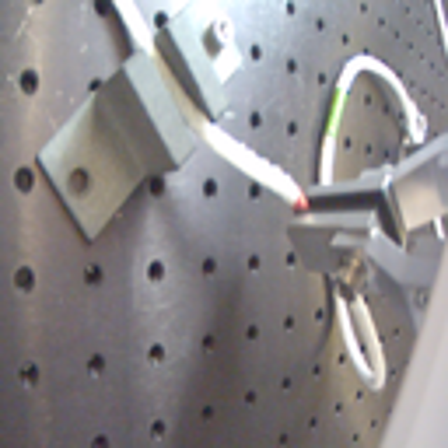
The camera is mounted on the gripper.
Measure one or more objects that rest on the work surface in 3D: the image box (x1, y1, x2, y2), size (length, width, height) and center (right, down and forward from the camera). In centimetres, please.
1. gray metal bracket: [38, 52, 192, 242], [3.5, 2.9, 2.8], [-3.5, -1.7, 11.0] cm

